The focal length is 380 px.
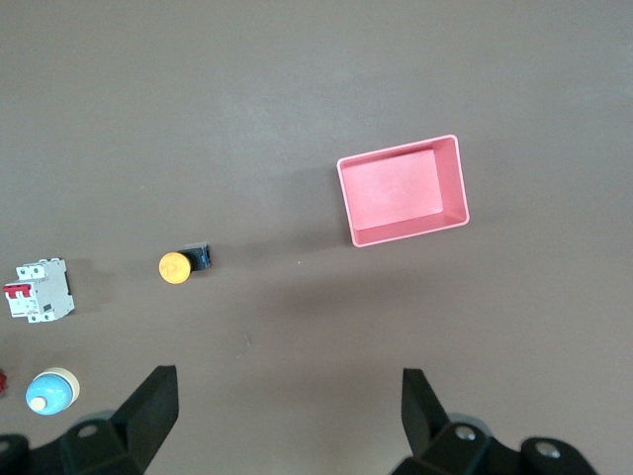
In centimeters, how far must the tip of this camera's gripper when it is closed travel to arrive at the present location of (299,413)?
46.2

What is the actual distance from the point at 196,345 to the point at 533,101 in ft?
1.902

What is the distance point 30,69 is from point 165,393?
554 millimetres

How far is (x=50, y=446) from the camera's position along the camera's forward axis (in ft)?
0.349

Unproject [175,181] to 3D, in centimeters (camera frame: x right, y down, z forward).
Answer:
(-19.6, -7.8, 52.0)

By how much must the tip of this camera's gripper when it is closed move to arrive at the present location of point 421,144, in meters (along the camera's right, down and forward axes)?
(0.135, -0.173, 0.296)

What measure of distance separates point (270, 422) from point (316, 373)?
0.347ft

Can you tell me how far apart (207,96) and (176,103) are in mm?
42

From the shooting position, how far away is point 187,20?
1.597ft

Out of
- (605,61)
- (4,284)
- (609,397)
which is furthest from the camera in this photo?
(609,397)

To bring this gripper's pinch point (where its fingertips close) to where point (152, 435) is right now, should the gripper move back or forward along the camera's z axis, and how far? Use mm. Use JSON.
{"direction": "back", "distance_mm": 37}

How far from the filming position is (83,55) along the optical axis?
493 mm

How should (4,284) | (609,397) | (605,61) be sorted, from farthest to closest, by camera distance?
(609,397) > (4,284) > (605,61)

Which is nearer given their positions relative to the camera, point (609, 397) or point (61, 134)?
point (61, 134)

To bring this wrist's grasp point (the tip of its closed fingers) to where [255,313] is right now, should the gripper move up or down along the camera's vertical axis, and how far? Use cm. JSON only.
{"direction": "down", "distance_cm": 4.7}

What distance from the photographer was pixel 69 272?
1.770 ft

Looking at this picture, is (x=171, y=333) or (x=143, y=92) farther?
(x=171, y=333)

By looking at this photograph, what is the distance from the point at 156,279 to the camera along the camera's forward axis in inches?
21.37

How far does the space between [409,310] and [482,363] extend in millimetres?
140

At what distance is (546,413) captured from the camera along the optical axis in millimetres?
581

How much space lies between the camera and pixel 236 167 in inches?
20.40

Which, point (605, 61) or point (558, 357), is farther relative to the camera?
point (558, 357)

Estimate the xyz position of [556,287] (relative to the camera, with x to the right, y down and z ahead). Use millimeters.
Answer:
(343, 70, 549)

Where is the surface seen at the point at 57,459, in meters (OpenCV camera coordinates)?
(-0.068, 0.057, 0.099)

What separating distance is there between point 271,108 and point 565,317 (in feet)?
1.688

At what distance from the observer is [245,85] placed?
50.1 cm

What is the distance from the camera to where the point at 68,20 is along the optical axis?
0.485 meters
